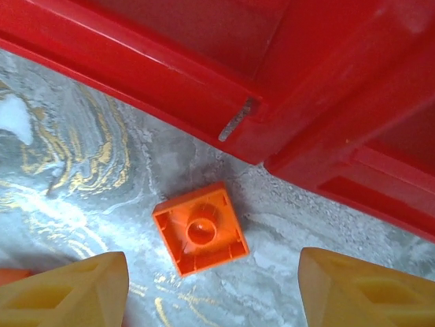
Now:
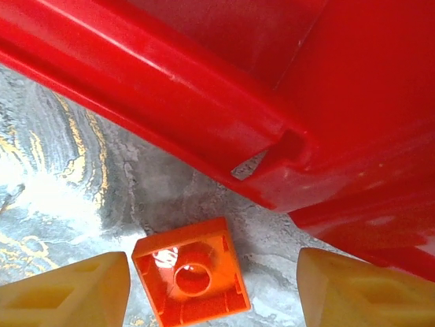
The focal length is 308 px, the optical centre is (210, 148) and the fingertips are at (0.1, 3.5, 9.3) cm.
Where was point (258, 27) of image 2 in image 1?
[237, 33]
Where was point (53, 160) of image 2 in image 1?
[87, 146]
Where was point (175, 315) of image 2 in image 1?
[190, 263]
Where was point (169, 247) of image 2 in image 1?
[181, 205]
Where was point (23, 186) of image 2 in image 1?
[65, 169]
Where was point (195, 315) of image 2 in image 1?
[206, 262]
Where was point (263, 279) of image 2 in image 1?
[261, 235]
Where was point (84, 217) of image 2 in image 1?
[113, 191]
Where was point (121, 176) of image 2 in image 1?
[140, 155]
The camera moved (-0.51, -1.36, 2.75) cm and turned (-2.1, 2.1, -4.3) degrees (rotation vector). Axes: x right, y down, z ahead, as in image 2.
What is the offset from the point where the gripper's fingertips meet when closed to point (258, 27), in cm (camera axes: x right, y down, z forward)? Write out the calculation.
Match in image 1: (237, 33)
Lens distortion: small
Corrected for the turn = (237, 33) rotated by (2.1, -2.1, 4.3) degrees = (235, 22)
Shift in x = 235 - 258 = -23 px
Pixels from centre = 235 - 210 = 25 px
Depth = (focal length × move right - pixels from centre × move ahead) / shift = (308 × (-0.51) - 25 × 2.75) / (-23) = (-157.08 - 68.75) / (-23) = -225.83 / (-23) = 9.8 cm
Right of the camera = (x - centre x) × depth / focal length = (258 - 210) × 9.8 / 308 = 1.5 cm
Down from the camera = (y - centre y) × depth / focal length = (27 - 148) × 9.8 / 308 = -3.9 cm
Offset = (right, down, depth) - fingertips = (1.5, -3.9, 9.8) - (0.1, 3.5, 9.3) = (1.4, -7.4, 0.5) cm
Between the fingers? no
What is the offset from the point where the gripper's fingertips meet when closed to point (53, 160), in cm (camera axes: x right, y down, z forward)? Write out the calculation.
Match in image 1: (87, 146)
Lens distortion: small
Corrected for the turn = (87, 146) rotated by (2.1, -2.1, 4.3) degrees = (74, 125)
Shift in y = 125 - 160 = -35 px
Pixels from centre = 125 - 148 = -23 px
Depth = (focal length × move down - pixels from centre × move ahead) / shift = (308 × (-1.36) - (-23) × 2.75) / (-35) = (-418.88 - (-63.25)) / (-35) = -355.63 / (-35) = 10.2 cm
Right of the camera = (x - centre x) × depth / focal length = (53 - 210) × 10.2 / 308 = -5.2 cm
Down from the camera = (y - centre y) × depth / focal length = (160 - 148) × 10.2 / 308 = 0.4 cm
Offset = (right, down, depth) - fingertips = (-5.2, 0.4, 10.2) - (0.1, 3.5, 9.3) = (-5.3, -3.1, 0.9) cm
Between the fingers? no
